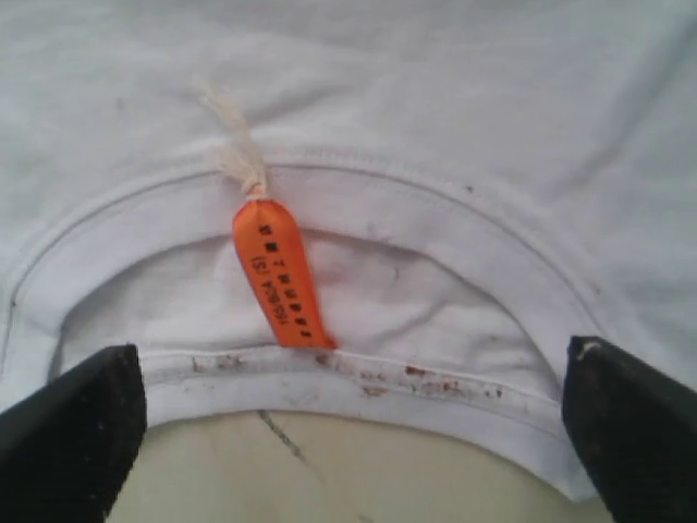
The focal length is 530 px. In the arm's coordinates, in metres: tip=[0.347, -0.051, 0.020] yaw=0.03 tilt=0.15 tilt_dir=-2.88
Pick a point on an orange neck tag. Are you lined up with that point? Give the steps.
Orange neck tag: pixel (281, 274)
Spot straight below the gripper: (370, 300)
Error right in the image ≈ -0.022 m
Error up in the image ≈ 0.014 m
Image right, in the arm's axes = (cos(yaw), sin(yaw)) = (cos(0.03), sin(0.03)) = (1.000, 0.030)
Image up, in the arm's axes = (-sin(yaw), cos(yaw)) = (-0.030, 1.000)
Move = error right × image right + error up × image up = -0.022 × (1.000, 0.030) + 0.014 × (-0.030, 1.000) = (-0.022, 0.013) m
Goal = tip + move = (0.347, -0.051) + (-0.022, 0.013) = (0.325, -0.038) m
Length of the move = √((-0.022)² + 0.013²) = 0.026 m
Lined up (within 0.02 m)? 0.026 ≥ 0.02, so no
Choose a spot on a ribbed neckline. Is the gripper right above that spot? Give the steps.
Ribbed neckline: pixel (359, 376)
Spot straight below the gripper: (370, 300)
Error right in the image ≈ -0.003 m
Error up in the image ≈ -0.025 m
Image right, in the arm's axes = (cos(yaw), sin(yaw)) = (cos(0.03), sin(0.03)) = (1.000, 0.030)
Image up, in the arm's axes = (-sin(yaw), cos(yaw)) = (-0.030, 1.000)
Move = error right × image right + error up × image up = -0.003 × (1.000, 0.030) + (-0.025) × (-0.030, 1.000) = (-0.002, -0.025) m
Goal = tip + move = (0.347, -0.051) + (-0.002, -0.025) = (0.345, -0.076) m
Length of the move = √((-0.002)² + (-0.025)²) = 0.025 m
Lined up (within 0.02 m)? 0.025 ≥ 0.02, so no
